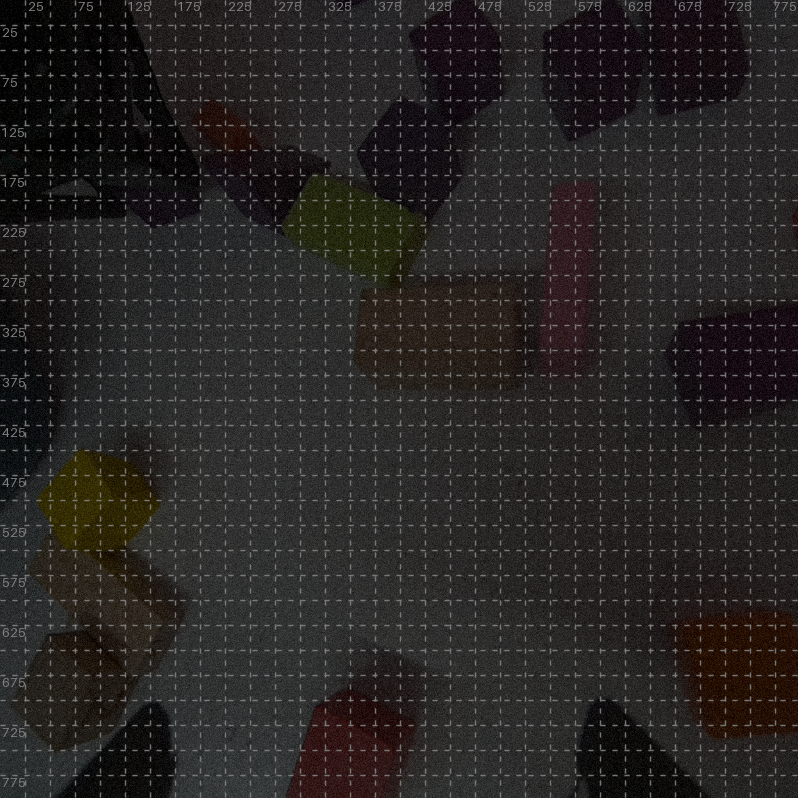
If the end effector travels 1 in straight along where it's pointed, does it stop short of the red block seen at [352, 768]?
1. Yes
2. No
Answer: 1
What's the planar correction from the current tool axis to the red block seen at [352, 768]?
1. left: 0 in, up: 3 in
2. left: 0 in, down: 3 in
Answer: 2
